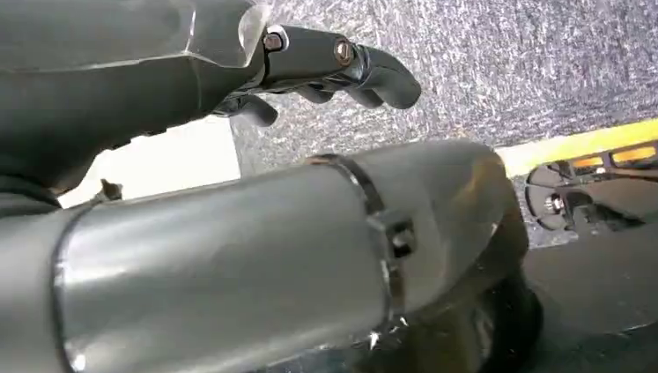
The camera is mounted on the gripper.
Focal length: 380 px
What depth would a depth sensor at the camera report for the spot at (557, 228) (centimetres)? ~54.5 centimetres
Depth to the spot at (353, 148), please. Answer in centimetres. ~81.5 centimetres
Depth check: is the spot at (637, 66) in front of the spot at (420, 69) from the camera's point of view? Reply YES or NO. YES
Work out how far the spot at (293, 5) is from the camera's viewpoint. Answer in centimetres. ~88.4 centimetres
I'd like the distance from the camera to the spot at (476, 11). Answer in centimetres. ~58.5 centimetres
How far away from the viewer does the spot at (583, 91) sit (centimetres)? ~50.2 centimetres
